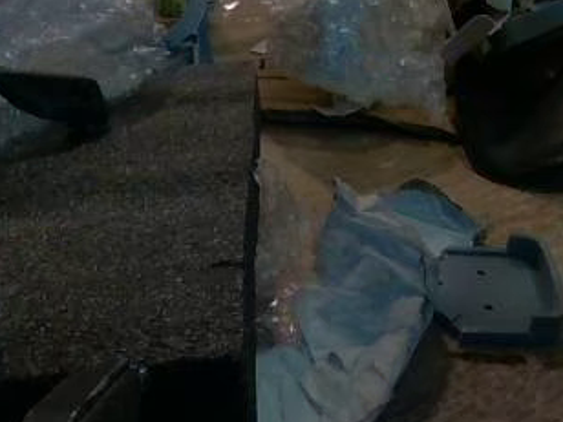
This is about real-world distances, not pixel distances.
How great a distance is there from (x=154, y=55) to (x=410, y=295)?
0.14 metres

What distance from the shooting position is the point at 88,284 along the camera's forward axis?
0.15 m

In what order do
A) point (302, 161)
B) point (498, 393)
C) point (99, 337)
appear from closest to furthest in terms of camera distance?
point (99, 337)
point (498, 393)
point (302, 161)

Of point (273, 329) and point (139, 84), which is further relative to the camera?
point (139, 84)

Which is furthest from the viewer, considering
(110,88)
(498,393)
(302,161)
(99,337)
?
(302,161)

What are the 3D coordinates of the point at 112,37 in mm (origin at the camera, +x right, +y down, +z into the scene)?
(-60, -61, 276)

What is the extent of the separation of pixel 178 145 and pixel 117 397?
14.1cm

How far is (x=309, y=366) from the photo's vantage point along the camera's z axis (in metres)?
0.19

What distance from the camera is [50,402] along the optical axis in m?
0.09

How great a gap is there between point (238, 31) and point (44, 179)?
0.651 feet

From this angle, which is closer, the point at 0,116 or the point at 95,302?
the point at 95,302

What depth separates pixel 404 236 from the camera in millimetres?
224

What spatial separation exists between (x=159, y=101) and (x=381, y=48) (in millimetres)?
132

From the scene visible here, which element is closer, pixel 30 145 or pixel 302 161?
pixel 30 145

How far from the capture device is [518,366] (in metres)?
0.20

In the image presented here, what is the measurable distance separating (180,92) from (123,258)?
128 millimetres

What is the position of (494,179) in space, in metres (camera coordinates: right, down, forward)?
(0.093, -0.013, 0.327)

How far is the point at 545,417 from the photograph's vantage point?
187mm

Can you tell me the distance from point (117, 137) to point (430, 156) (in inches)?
6.63

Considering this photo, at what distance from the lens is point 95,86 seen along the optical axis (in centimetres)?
25.5

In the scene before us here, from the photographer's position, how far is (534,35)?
0.35 meters

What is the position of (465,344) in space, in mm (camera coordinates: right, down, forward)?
(55, 40, 220)

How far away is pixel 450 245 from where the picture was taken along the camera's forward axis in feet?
0.84
